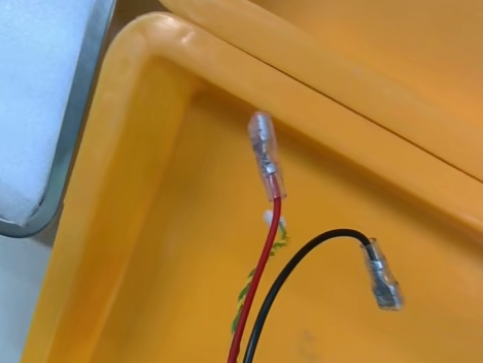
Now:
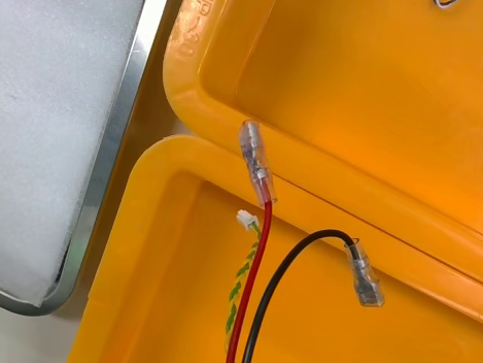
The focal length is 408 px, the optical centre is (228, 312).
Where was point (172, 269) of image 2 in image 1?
[161, 193]
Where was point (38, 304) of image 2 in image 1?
[22, 224]
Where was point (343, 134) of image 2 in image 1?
[344, 35]
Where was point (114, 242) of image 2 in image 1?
[89, 140]
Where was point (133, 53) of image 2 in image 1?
out of view
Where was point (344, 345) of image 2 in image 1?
[341, 278]
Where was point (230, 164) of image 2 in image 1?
[208, 44]
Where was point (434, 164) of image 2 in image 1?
[444, 68]
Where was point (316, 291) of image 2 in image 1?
[312, 216]
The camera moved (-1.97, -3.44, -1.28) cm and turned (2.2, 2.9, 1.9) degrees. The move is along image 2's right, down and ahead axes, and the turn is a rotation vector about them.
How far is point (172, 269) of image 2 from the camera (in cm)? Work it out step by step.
Same point in image 1: (161, 193)
Lens distortion: small
Without the rotation = (161, 193) rotated by (-2.2, -2.9, -1.9) degrees = (137, 211)
Shift in y = 211 - 269 = -58 px
Pixels from centre = 211 - 312 = -101 px
Depth = (focal length * move down - pixels from centre * move ahead) / shift = (408 * (-3.44) - (-101) * (-1.28)) / (-58) = (-1403.52 - 129.28) / (-58) = -1532.8 / (-58) = 26.4 cm
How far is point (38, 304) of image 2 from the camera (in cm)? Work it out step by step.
Same point in image 1: (22, 224)
Lens distortion: small
Without the rotation = (22, 224) rotated by (-2.2, -2.9, -1.9) degrees = (-6, 245)
Shift in y = 245 - 304 = -59 px
Pixels from centre = 245 - 312 = -67 px
Depth = (focal length * move down - pixels from centre * move ahead) / shift = (408 * (-3.44) - (-67) * (-1.28)) / (-59) = (-1403.52 - 85.76) / (-59) = -1489.28 / (-59) = 25.2 cm
